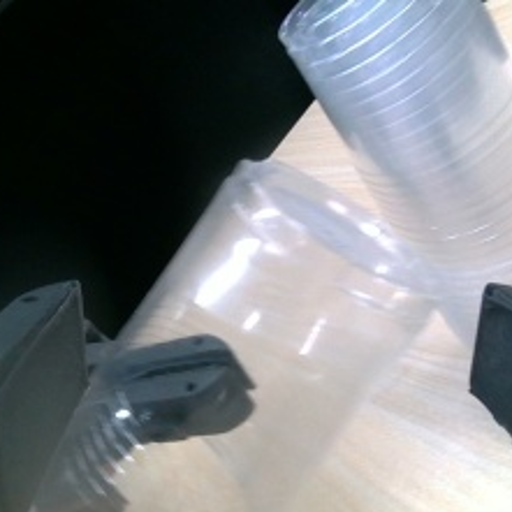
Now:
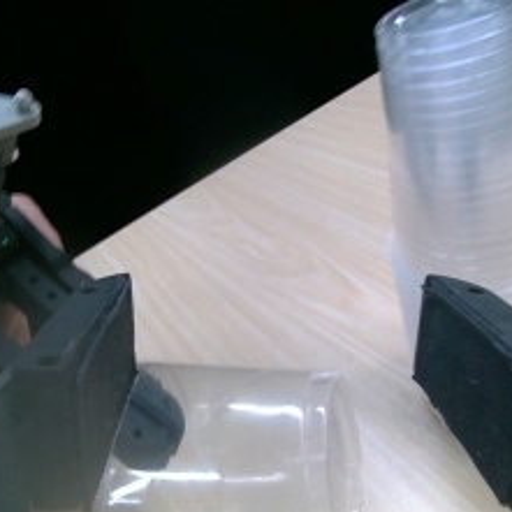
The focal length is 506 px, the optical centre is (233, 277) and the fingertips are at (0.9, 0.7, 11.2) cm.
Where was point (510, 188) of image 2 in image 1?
[492, 138]
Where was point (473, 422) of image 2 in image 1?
out of view
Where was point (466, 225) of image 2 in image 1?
[461, 196]
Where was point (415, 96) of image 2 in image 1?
[346, 84]
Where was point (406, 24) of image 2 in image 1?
[309, 18]
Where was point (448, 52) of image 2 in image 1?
[360, 26]
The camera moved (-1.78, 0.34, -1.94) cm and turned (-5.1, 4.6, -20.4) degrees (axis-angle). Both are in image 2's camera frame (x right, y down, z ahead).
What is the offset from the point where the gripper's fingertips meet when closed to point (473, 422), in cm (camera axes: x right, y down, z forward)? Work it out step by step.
Same point in image 1: out of view, so can't triangulate
Estimated depth: about 8.6 cm
Right of the camera = (x - centre x) * depth / focal length = (473 - 233) * 8.6 / 506 = 4.1 cm
Down from the camera = (y - centre y) * depth / focal length = (422 - 277) * 8.6 / 506 = 2.5 cm
From the fingertips = (right, down, depth) - fingertips = (4.1, 2.5, 8.6) - (0.9, 0.7, 11.2) = (3.2, 1.8, -2.6) cm
Is that point where the fingertips would close? maybe
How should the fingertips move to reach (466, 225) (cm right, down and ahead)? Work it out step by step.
Same point in image 1: (461, 196)
Lens distortion: small
Corrected for the turn = (461, 196) rotated by (5.1, -4.6, 20.4) degrees = (438, 230)
Disparity in x = 438 - 466 = -28 px
Pixels from centre = 438 - 233 = 205 px
Depth = (focal length * move right - pixels from centre * move ahead) / disparity = (506 * (-1.78) - 205 * (-1.94)) / (-28) = (-900.68 - (-397.7)) / (-28) = -502.98 / (-28) = 18.0 cm
Right of the camera = (x - centre x) * depth / focal length = (466 - 233) * 18.0 / 506 = 8.3 cm
Down from the camera = (y - centre y) * depth / focal length = (225 - 277) * 18.0 / 506 = -1.8 cm
From the fingertips = (right, down, depth) - fingertips = (8.3, -1.8, 18.0) - (0.9, 0.7, 11.2) = (7.4, -2.5, 6.8) cm
Is that point where the fingertips would close? no
